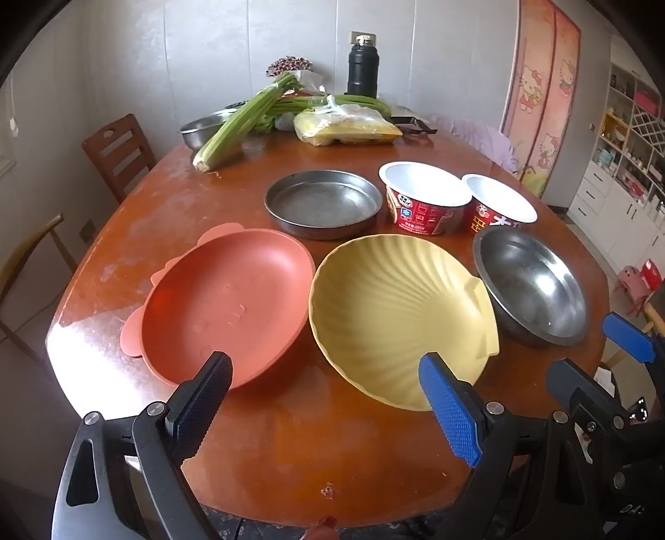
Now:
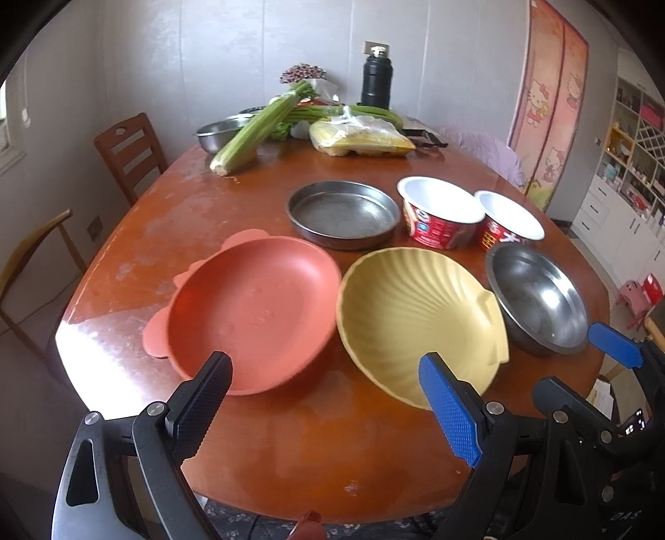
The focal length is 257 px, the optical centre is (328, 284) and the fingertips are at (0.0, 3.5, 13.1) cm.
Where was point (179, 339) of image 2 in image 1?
[153, 338]
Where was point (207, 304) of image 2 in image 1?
[182, 301]
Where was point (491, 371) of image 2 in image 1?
[480, 365]
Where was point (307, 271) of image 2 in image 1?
[280, 262]
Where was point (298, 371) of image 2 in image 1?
[267, 368]
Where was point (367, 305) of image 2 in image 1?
[343, 296]
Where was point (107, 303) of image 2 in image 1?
[92, 304]
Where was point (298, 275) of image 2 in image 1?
[272, 267]
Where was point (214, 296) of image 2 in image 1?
[189, 293]
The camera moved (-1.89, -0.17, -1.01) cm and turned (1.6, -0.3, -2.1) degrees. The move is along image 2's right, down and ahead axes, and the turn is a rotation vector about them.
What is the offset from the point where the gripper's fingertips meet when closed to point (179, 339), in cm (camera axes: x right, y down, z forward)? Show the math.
Match in image 1: (153, 338)
Lens distortion: too large to triangulate
Estimated depth ≈ 16.8 cm
Right of the camera ≈ -11.2 cm
Down from the camera ≈ 4.1 cm
From the fingertips = (right, down, depth) − fingertips = (-11.2, 4.1, 16.8) − (0.0, 3.5, 13.1) = (-11.2, 0.6, 3.7) cm
Between the fingers? no
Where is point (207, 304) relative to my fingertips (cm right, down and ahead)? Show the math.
Match in image 1: (182, 301)
Lens distortion: too large to triangulate
Estimated depth ≈ 20.5 cm
Right of the camera ≈ -10.5 cm
Down from the camera ≈ 1.7 cm
From the fingertips = (right, down, depth) − fingertips = (-10.5, 1.7, 20.5) − (0.0, 3.5, 13.1) = (-10.5, -1.8, 7.4) cm
Between the fingers? no
